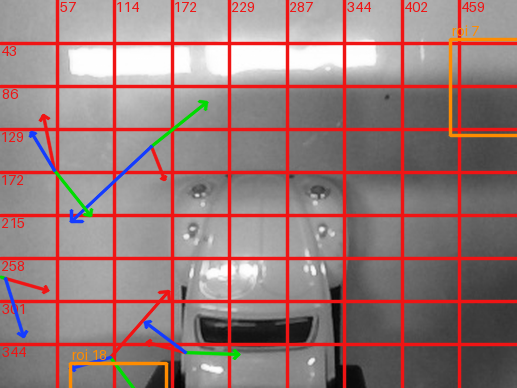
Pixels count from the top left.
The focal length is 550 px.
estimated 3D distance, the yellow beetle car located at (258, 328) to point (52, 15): 110 millimeters
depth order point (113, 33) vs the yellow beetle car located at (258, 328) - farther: point (113, 33)
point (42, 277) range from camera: 182 millimeters
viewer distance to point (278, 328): 133 millimeters
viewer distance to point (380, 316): 171 millimeters
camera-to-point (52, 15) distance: 167 millimeters
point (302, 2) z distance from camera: 157 millimeters
